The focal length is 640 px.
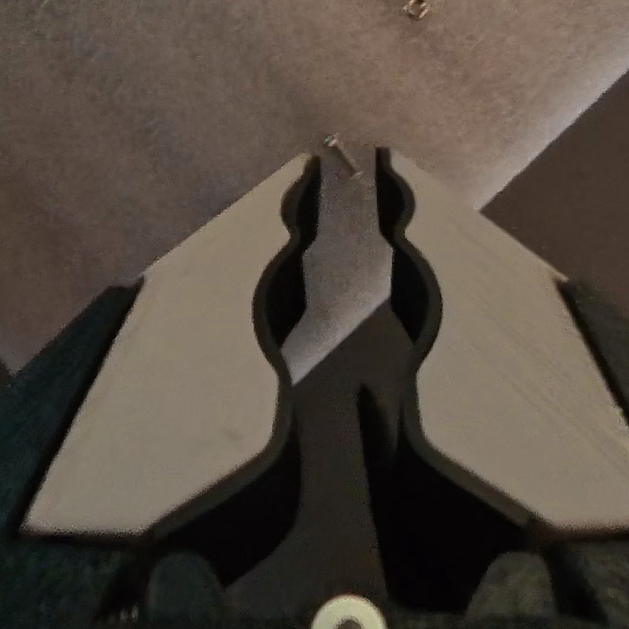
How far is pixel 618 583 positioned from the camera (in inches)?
2.40

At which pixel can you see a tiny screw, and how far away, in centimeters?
(342, 154), 15.5 centimeters

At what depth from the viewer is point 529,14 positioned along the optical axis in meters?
0.143

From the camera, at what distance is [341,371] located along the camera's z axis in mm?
159

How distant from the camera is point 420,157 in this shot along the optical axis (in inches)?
5.94

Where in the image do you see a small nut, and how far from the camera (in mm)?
(416,6), 148 mm
